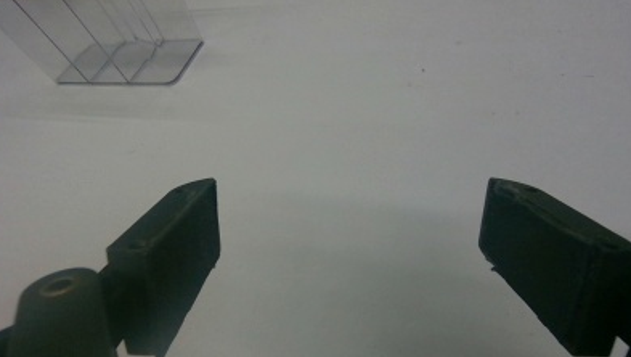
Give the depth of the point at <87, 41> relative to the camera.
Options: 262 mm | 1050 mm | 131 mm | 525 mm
262 mm

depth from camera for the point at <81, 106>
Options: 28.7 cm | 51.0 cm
28.7 cm

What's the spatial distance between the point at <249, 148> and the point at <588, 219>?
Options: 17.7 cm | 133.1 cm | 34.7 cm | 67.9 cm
17.7 cm

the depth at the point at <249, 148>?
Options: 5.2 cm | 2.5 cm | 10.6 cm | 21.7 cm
21.7 cm

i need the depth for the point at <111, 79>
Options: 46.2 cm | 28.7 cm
28.7 cm

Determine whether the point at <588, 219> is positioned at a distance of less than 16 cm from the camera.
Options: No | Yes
Yes

